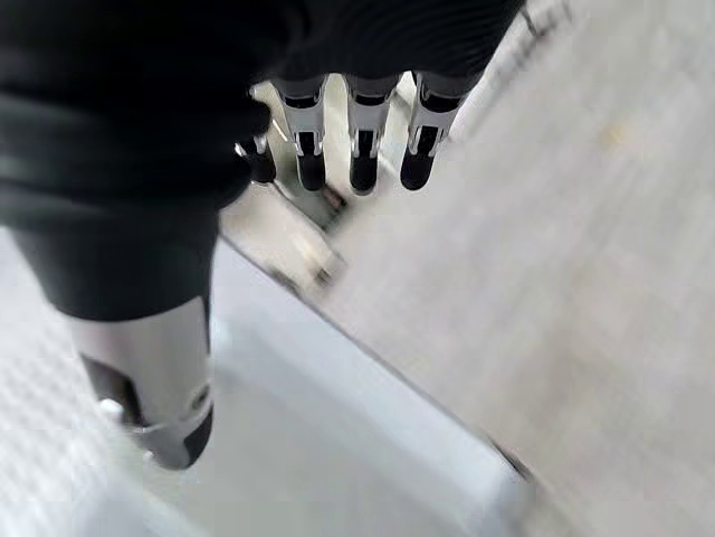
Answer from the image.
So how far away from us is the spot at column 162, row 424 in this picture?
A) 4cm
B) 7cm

B) 7cm

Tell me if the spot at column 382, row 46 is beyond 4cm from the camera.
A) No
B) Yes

B) Yes

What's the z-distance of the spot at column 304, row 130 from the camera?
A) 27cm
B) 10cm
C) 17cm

C) 17cm

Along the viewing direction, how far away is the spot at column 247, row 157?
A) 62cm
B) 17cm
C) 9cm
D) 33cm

B) 17cm

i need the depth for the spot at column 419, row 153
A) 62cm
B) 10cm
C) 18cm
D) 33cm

C) 18cm

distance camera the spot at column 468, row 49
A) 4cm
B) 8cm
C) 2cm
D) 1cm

B) 8cm

